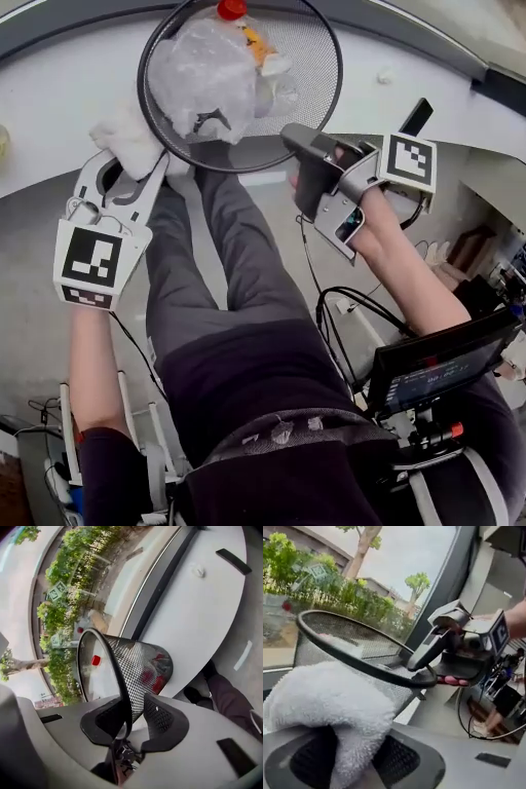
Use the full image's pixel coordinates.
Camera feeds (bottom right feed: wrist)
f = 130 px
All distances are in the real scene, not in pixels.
I'd like to know the distance between pixel (301, 705) and pixel (414, 647). Answer: ~99.8 cm
Figure out whether the cloth @ (332, 698) or pixel (280, 675) is nearer the camera. Answer: the cloth @ (332, 698)
From this vantage point, how far off is pixel (383, 730)? Answer: ~8.1 cm
Which one is more in the foreground, pixel (288, 703) or pixel (468, 653)? Answer: pixel (288, 703)
Find the distance between pixel (301, 705) and the camera. Answer: ~6.1 cm
Now find how far pixel (383, 730) is from the cloth @ (332, 698). Answer: ~4.1 cm
